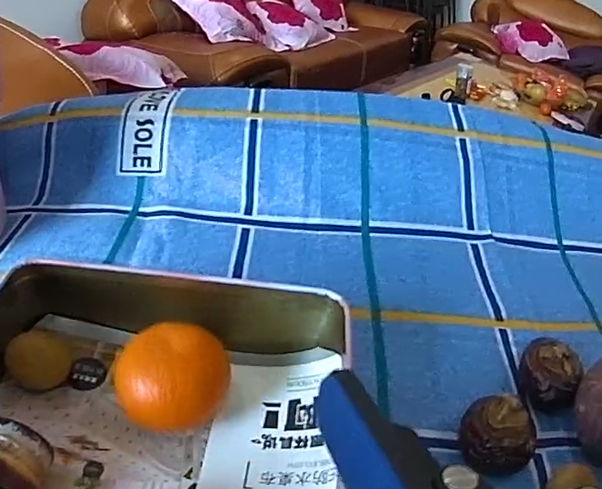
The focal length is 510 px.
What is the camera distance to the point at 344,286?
287 millimetres

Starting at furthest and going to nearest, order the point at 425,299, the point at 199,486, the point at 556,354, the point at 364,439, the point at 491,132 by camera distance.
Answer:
the point at 491,132, the point at 425,299, the point at 556,354, the point at 199,486, the point at 364,439

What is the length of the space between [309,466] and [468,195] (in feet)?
0.760

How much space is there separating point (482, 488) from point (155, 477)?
0.138 meters

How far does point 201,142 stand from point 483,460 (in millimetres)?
262

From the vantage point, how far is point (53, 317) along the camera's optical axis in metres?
0.222

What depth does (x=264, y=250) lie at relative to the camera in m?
0.308

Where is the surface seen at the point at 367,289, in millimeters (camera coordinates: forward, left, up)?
(286, -38, -25)

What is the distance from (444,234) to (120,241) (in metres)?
0.213

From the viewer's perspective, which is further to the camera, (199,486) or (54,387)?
(54,387)

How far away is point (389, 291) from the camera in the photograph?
11.30 inches

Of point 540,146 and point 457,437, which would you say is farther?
point 540,146

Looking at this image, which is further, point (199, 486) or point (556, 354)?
point (556, 354)

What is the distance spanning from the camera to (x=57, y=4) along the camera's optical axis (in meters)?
1.951

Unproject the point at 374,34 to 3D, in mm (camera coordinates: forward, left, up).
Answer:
(2837, -502, 1232)

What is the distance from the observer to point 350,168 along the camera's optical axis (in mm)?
341

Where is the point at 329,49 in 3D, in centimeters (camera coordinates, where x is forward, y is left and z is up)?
(239.2, -18.2, 95.8)

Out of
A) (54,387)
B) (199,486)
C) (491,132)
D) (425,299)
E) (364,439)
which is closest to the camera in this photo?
(364,439)

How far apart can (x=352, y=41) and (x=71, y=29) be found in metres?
1.463

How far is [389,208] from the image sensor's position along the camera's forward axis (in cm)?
33.8

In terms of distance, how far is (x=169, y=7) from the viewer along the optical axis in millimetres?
2039

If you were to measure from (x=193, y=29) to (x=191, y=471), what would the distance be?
2227 millimetres

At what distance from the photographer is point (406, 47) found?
2.963 meters
